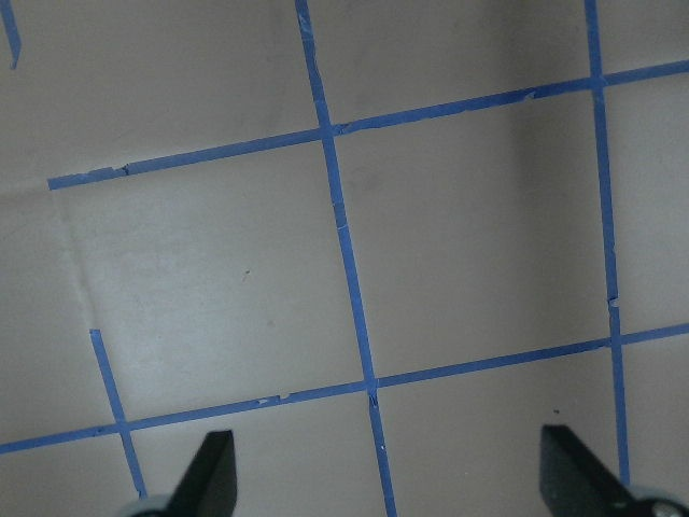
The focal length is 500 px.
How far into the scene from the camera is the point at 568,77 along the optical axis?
0.430m

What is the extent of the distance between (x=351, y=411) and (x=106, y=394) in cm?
23.8

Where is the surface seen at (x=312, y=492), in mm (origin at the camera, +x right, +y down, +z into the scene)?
(-35, 238, 509)

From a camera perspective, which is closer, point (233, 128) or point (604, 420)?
point (233, 128)

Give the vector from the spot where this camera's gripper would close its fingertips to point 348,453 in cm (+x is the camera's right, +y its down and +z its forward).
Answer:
(-1.0, 13.8, 34.0)

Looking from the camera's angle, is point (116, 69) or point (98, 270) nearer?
point (116, 69)

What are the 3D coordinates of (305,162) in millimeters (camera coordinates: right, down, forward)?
(-37, -85, 442)

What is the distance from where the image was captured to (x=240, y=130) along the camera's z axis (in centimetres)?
43.6

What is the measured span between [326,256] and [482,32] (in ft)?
0.769

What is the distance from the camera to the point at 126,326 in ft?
1.543

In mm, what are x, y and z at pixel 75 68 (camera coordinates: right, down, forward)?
(-230, -162, 424)

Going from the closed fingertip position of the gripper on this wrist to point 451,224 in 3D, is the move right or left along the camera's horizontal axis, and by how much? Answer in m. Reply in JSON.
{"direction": "right", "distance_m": 0.083}

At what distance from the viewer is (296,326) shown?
473 millimetres

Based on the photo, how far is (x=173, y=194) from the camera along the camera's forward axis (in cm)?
44.7

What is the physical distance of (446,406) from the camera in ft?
1.613

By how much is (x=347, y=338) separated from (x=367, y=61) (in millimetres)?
249

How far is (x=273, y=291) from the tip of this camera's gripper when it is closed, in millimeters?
317

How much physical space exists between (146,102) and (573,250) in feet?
1.320

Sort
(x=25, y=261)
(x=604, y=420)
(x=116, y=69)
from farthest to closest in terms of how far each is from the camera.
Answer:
(x=604, y=420)
(x=25, y=261)
(x=116, y=69)

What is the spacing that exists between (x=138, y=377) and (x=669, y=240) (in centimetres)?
51.5

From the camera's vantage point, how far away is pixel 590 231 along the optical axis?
45.8 centimetres

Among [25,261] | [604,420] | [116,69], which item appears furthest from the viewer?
[604,420]

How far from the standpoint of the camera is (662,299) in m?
0.472

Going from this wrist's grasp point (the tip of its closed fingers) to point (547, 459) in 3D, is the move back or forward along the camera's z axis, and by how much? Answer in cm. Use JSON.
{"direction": "back", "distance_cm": 2.1}

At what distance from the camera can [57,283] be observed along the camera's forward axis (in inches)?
18.16

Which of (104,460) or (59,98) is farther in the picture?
(104,460)

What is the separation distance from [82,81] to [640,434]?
2.033 ft
